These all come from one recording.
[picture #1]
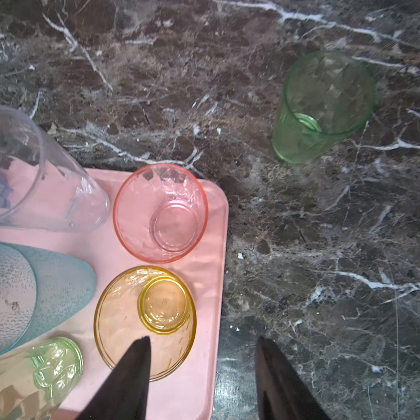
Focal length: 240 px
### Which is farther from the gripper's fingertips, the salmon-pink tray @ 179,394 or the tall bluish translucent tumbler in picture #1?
the salmon-pink tray

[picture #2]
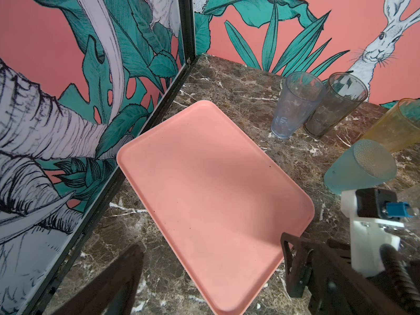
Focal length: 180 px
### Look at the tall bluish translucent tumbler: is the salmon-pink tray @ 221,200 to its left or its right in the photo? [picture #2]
left

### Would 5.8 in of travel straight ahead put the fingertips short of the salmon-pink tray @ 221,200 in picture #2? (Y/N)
Y

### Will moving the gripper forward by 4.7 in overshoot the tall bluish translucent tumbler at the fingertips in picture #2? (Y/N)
N

